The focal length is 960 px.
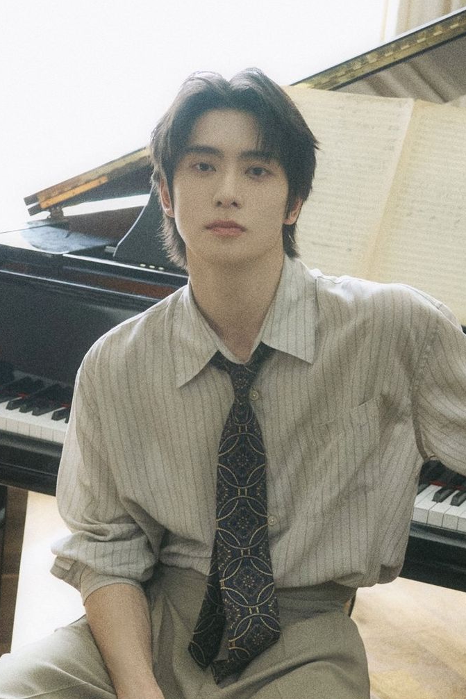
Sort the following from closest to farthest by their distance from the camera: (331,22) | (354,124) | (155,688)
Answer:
(155,688) < (354,124) < (331,22)

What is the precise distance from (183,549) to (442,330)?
0.56 m

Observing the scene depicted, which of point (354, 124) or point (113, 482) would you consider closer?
point (113, 482)

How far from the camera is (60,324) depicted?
2.17 metres

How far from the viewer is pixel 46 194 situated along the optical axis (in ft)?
7.94

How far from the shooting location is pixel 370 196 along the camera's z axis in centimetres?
204

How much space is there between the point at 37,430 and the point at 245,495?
69 cm

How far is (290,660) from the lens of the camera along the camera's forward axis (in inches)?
56.9

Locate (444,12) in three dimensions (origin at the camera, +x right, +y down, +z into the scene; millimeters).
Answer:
(849, -1353, 3885)

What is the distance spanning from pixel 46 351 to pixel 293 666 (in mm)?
1025

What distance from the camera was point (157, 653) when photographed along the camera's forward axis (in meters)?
1.56

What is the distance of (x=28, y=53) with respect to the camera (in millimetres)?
4010

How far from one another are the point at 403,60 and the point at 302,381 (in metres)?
1.03

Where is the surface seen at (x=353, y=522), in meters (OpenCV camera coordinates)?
(0.19, 0.27, 1.52)

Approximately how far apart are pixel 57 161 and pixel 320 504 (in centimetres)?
298

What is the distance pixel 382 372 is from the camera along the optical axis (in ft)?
5.02

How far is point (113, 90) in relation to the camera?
4.06 meters

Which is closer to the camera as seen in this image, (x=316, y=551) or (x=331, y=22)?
(x=316, y=551)

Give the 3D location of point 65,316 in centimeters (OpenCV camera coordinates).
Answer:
(-37, -7, 216)

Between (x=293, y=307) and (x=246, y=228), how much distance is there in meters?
0.16

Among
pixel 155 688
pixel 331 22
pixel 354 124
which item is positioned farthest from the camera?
pixel 331 22

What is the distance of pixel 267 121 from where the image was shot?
1.54 meters

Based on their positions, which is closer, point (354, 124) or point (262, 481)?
point (262, 481)
